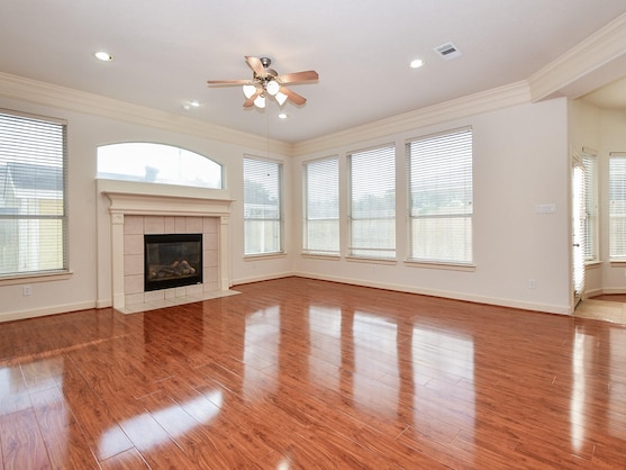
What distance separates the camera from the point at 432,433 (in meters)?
1.85

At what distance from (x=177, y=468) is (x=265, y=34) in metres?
3.49

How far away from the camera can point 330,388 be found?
236 centimetres

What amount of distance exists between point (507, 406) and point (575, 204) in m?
3.75

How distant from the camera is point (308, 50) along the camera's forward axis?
3464 mm

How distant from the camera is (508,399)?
2211mm

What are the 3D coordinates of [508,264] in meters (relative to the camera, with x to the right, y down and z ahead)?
(2.77, 0.42, 4.69)

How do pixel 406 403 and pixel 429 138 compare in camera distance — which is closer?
pixel 406 403

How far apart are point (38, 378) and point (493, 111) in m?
6.03

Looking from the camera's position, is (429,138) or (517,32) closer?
(517,32)

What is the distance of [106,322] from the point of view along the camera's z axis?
4.03 m

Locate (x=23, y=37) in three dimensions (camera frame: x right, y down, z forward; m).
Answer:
(-2.88, -1.96, 3.17)

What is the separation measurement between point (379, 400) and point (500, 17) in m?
3.42

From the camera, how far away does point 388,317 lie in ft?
13.8

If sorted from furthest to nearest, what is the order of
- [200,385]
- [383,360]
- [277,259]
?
[277,259]
[383,360]
[200,385]

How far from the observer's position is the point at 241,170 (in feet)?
21.6

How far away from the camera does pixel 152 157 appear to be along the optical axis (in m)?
5.39

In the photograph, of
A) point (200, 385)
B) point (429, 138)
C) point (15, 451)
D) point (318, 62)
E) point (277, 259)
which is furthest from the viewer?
point (277, 259)

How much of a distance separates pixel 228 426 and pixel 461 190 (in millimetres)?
4660

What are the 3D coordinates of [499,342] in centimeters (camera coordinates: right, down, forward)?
(187, 108, 331)

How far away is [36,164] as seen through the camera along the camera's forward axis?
422 centimetres

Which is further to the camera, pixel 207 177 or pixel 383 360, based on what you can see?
pixel 207 177

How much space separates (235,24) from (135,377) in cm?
319
